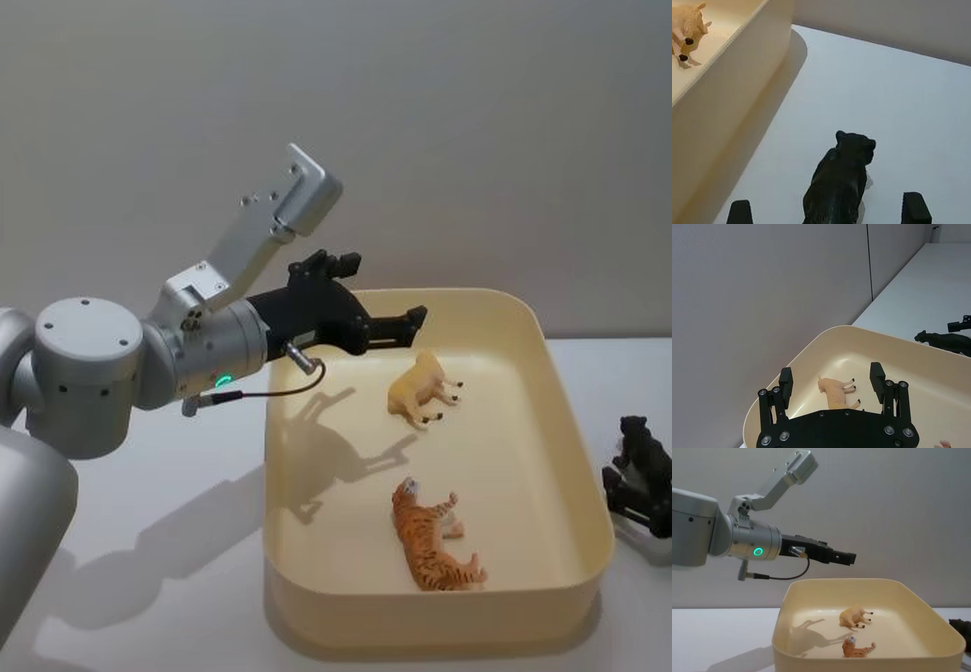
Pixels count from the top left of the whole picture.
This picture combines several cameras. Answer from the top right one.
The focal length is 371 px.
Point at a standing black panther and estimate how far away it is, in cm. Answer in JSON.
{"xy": [835, 201], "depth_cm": 15.9}
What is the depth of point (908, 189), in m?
0.23
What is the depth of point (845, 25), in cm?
34.9
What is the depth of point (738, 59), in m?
0.20
